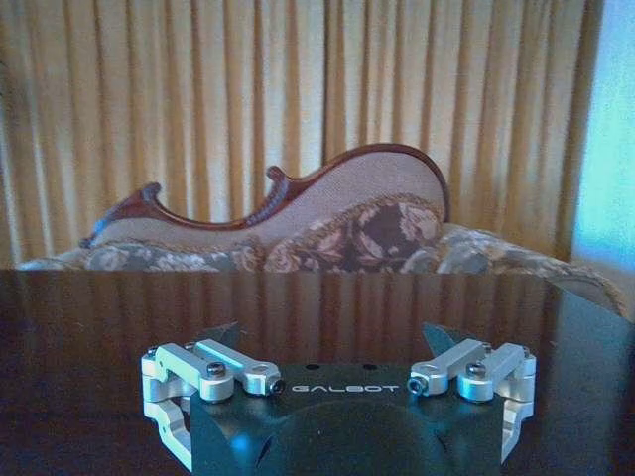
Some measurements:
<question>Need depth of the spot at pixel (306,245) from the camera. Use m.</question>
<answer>1.559 m</answer>
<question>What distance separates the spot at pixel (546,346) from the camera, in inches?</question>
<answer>15.6 in</answer>
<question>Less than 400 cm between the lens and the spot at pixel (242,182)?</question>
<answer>yes</answer>
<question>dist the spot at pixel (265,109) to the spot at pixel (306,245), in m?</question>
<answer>1.059 m</answer>
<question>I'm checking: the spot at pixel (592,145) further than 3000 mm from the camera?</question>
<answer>no</answer>
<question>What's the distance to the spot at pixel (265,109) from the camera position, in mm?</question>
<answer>2237 mm</answer>
